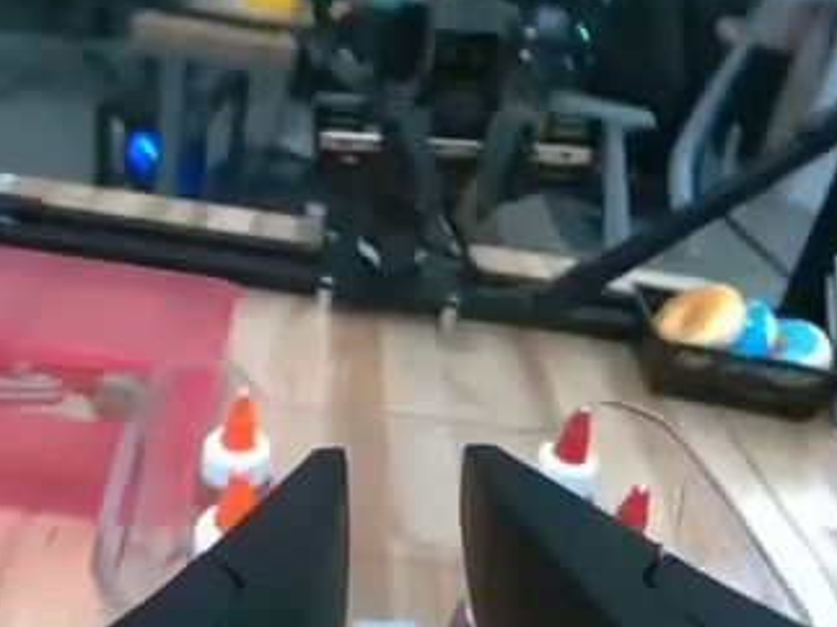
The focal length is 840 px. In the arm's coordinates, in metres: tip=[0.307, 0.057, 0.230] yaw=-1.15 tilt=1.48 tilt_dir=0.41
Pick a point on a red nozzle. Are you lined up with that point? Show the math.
Red nozzle: pixel (571, 449)
Going straight down, the gripper lands: below the image
Offset right in the image ≈ 0.109 m
Offset up in the image ≈ 0.227 m
Image right, in the arm's axes = (cos(yaw), sin(yaw)) = (cos(-1.15), sin(-1.15)) = (0.408, -0.913)
Image up, in the arm's axes = (-sin(yaw), cos(yaw)) = (0.913, 0.408)
Move = offset right · image right + offset up · image up = 0.109 · (0.408, -0.913) + 0.227 · (0.913, 0.408) = (0.252, -0.007) m
Goal = tip + move = (0.307, 0.057) + (0.252, -0.007) = (0.559, 0.050) m
Distance to move = √(0.252² + (-0.007)²) = 0.252 m
Lined up (within 0.02 m)? 0.252 ≥ 0.02, so no
